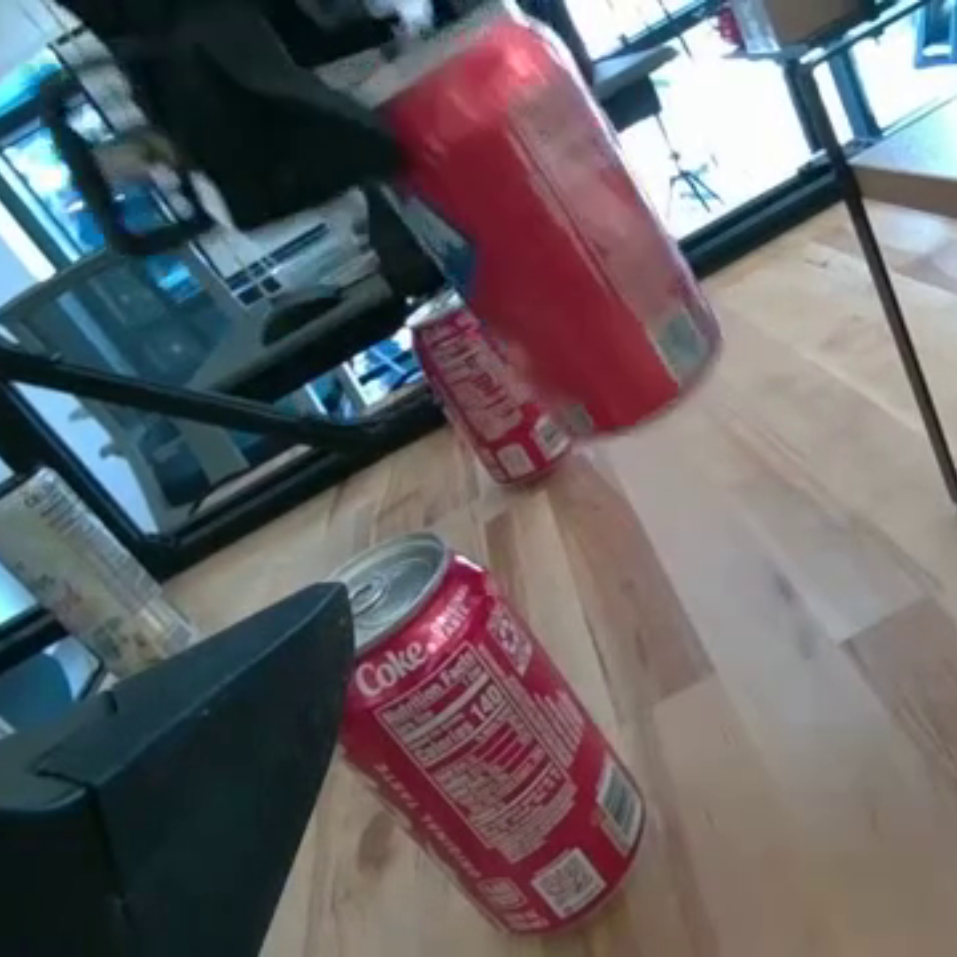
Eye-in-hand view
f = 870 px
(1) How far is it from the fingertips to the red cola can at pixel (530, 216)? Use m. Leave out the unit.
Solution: 0.160
